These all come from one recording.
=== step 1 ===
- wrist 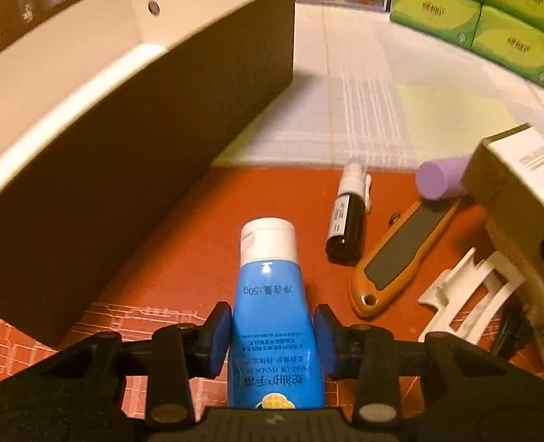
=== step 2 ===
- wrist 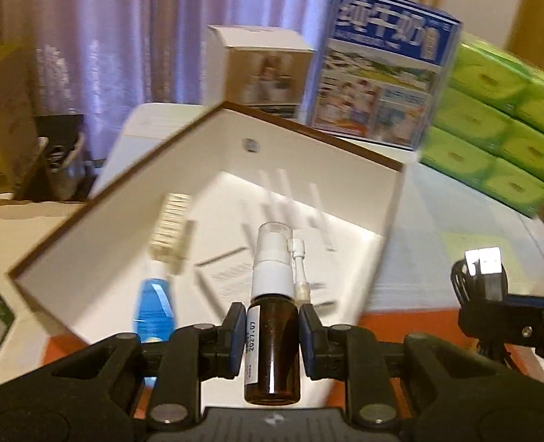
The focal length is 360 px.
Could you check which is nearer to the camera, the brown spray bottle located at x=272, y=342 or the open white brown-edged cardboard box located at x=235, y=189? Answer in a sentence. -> The brown spray bottle is nearer the lens.
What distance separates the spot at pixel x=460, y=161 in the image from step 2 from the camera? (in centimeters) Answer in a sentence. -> The camera is 58.0 cm from the spot at pixel x=460, y=161 in the image from step 2.
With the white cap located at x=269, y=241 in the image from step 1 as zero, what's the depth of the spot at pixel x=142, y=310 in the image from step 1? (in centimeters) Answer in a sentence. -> It's 5.8 cm deeper.
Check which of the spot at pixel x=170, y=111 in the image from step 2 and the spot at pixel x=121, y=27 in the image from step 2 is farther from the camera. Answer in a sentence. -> I'd go with the spot at pixel x=121, y=27 in the image from step 2.
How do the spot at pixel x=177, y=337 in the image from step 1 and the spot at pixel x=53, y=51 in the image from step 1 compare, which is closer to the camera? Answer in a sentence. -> The spot at pixel x=177, y=337 in the image from step 1 is closer.
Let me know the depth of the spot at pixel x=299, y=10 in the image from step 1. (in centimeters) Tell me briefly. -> 48.3 cm.
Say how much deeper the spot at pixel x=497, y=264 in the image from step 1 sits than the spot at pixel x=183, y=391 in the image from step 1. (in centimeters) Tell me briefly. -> By about 13.5 cm.
